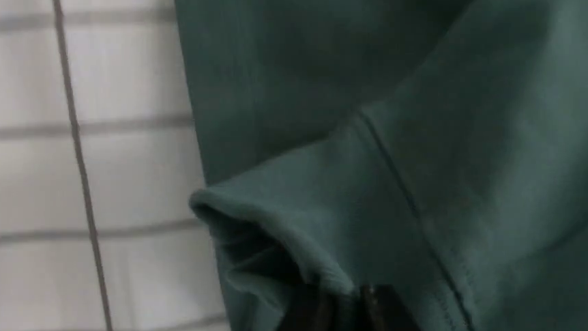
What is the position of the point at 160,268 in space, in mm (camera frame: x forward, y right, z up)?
(233, -50, -38)

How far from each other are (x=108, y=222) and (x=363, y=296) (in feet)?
0.484

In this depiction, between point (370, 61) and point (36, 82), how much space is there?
12.2cm

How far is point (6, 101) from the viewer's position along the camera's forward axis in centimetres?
23.3

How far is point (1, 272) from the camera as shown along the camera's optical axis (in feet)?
0.779

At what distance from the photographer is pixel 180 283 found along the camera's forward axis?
234 mm

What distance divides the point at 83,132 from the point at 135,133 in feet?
0.060

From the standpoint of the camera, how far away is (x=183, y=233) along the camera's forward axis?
232 millimetres

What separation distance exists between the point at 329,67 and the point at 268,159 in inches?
1.58

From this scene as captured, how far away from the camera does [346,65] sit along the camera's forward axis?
0.222 meters

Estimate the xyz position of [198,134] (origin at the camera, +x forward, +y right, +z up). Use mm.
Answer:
(232, -35, 11)

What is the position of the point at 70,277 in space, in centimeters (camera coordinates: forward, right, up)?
(23.7, -8.4, -4.2)

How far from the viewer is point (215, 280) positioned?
0.773ft

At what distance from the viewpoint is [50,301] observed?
23.8 centimetres

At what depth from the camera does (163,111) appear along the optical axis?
23.1 centimetres

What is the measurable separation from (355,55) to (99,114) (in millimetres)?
95

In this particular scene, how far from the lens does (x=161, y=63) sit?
231mm
